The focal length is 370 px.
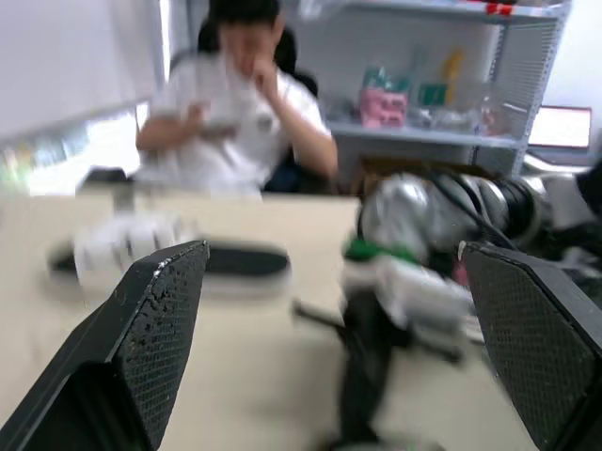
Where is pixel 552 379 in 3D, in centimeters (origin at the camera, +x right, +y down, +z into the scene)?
(4.4, 2.7, 6.5)

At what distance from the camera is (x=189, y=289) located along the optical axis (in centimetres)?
8.7

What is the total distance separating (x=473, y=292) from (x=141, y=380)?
0.262ft

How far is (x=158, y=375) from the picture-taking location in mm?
69

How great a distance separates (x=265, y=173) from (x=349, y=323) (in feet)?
2.84

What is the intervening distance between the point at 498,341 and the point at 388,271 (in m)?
0.14

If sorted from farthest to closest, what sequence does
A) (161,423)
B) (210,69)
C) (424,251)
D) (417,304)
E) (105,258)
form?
(210,69) → (105,258) → (424,251) → (417,304) → (161,423)

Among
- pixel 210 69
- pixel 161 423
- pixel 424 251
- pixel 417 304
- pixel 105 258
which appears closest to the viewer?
pixel 161 423

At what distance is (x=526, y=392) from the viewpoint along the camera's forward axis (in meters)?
0.07

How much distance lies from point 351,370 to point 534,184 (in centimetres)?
24.8

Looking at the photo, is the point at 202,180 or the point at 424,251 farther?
the point at 202,180

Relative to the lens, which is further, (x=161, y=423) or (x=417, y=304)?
(x=417, y=304)

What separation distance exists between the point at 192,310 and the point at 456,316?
0.504 feet

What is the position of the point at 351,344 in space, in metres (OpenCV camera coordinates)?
(0.032, 0.080, 0.250)

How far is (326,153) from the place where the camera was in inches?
40.39

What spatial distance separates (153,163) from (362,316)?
961mm

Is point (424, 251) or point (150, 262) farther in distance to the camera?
point (424, 251)

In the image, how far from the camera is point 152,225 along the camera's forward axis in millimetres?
405

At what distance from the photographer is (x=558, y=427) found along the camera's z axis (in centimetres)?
6.3

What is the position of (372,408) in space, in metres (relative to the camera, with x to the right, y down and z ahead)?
(0.044, 0.118, 0.238)

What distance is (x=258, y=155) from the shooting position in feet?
3.52

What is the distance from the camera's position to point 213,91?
3.352 ft

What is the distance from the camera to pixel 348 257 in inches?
11.23
